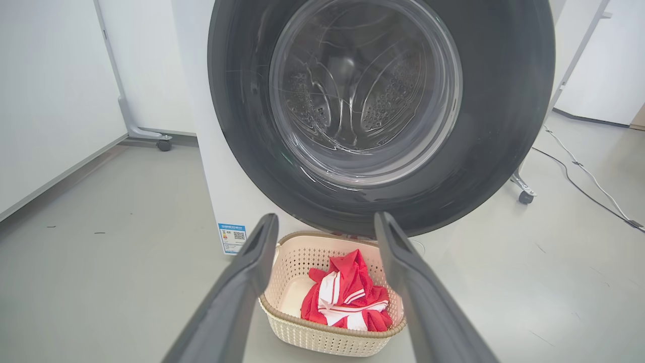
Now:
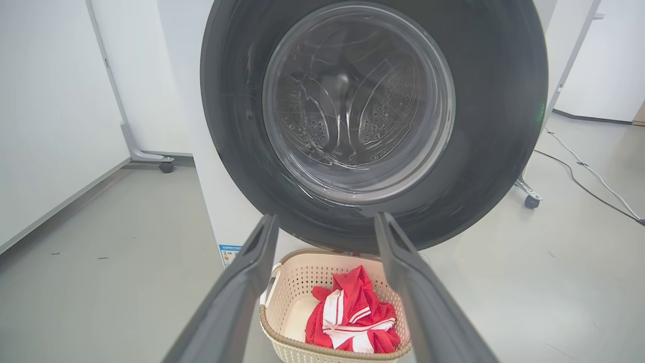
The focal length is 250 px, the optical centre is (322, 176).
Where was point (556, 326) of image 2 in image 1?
[542, 317]
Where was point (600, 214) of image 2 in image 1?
[591, 212]
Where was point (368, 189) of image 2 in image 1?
[371, 174]
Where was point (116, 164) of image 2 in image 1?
[112, 139]
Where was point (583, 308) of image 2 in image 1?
[569, 301]
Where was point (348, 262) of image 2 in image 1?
[345, 246]
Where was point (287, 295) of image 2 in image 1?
[284, 275]
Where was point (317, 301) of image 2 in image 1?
[313, 282]
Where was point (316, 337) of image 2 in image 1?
[312, 315]
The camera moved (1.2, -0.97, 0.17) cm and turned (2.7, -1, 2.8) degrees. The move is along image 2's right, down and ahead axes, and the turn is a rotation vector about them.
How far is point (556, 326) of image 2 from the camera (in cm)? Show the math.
Match in image 1: (542, 317)
Lens distortion: too large to triangulate
Estimated depth ≈ 54.4 cm
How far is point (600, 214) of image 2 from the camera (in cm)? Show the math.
Match in image 1: (591, 212)
Lens distortion: too large to triangulate
Estimated depth ≈ 95.7 cm
